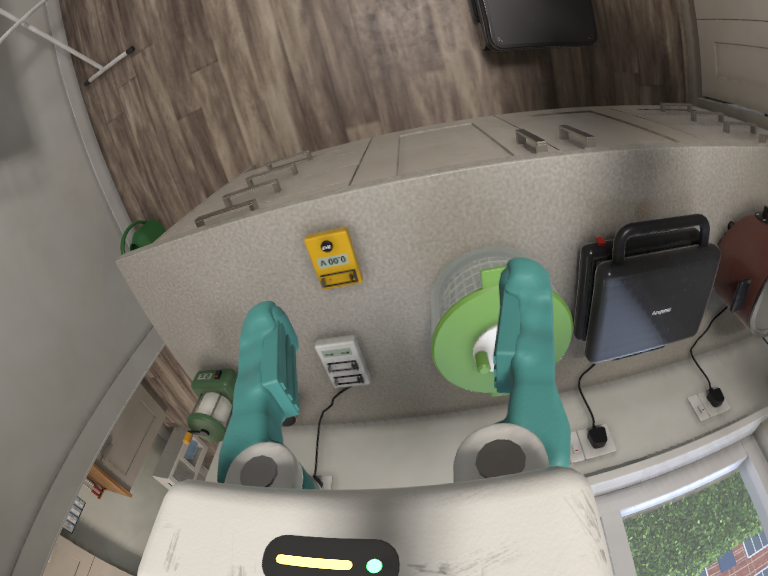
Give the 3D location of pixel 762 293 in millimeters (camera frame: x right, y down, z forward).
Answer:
(750, 11, 422)

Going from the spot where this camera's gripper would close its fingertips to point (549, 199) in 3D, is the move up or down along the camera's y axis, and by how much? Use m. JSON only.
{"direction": "up", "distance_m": 0.159}

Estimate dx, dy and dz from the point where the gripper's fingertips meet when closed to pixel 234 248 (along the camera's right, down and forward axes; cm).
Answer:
(-29.2, -8.2, 52.6)

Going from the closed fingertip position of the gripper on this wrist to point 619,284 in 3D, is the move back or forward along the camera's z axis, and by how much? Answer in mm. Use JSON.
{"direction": "forward", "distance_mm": 387}

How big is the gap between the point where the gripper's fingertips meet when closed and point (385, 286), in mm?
558

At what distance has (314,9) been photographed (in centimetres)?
107.4

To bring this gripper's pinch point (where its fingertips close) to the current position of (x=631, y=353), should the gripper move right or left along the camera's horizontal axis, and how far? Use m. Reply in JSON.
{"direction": "right", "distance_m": 0.501}

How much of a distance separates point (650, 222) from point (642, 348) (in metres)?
0.271

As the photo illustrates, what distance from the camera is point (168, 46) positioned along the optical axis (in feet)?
3.687

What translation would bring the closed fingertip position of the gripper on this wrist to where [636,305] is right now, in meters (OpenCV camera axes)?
(0.451, 0.026, 0.409)

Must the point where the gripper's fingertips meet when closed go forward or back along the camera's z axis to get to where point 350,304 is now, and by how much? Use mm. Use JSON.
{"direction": "forward", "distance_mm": 586}

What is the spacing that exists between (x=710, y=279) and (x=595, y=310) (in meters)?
0.272

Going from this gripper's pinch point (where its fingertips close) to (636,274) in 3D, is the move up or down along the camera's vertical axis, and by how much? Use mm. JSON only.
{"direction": "up", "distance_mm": 29}

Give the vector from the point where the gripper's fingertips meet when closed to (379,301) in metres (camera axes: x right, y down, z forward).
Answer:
(-0.012, 0.021, 0.578)

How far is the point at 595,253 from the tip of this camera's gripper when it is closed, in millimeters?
584

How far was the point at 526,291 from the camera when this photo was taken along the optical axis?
97 mm

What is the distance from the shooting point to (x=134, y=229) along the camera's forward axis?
163.8 cm

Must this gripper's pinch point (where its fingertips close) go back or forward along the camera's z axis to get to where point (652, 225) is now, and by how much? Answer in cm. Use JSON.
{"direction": "forward", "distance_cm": 35.0}

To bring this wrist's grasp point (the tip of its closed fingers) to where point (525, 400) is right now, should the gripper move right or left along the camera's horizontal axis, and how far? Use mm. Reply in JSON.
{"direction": "right", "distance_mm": 28}
